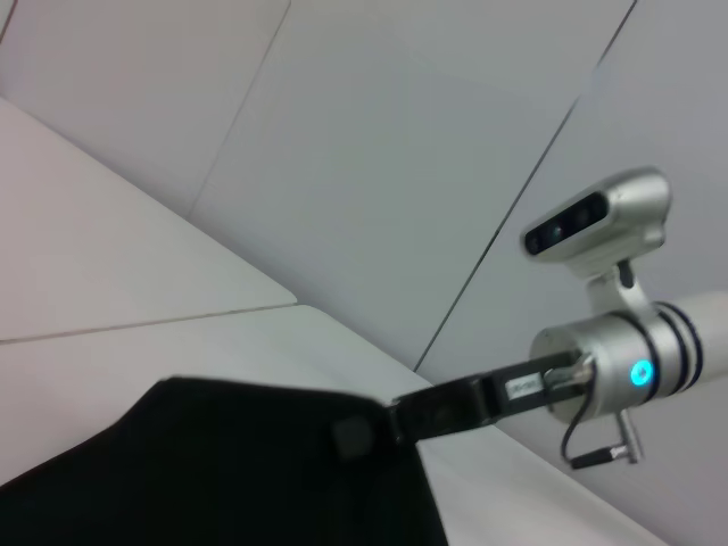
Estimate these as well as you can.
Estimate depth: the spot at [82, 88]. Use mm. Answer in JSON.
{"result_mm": 1007}

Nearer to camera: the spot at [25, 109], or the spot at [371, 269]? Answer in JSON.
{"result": "spot at [371, 269]"}

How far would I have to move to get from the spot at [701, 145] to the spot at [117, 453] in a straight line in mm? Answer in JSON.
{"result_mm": 662}

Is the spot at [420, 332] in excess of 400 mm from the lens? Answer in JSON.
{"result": true}

